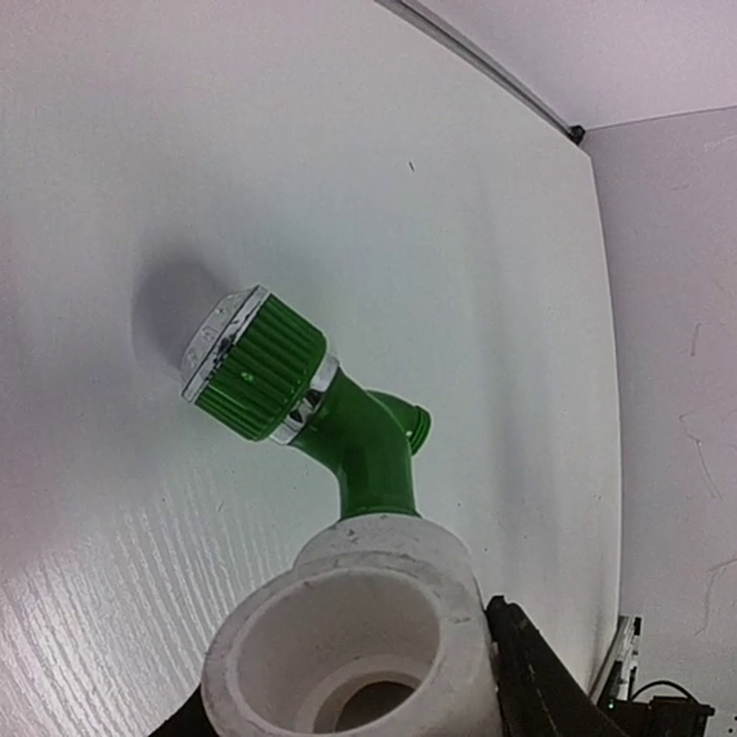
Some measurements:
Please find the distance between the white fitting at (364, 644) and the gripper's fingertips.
1 cm from the fingertips.
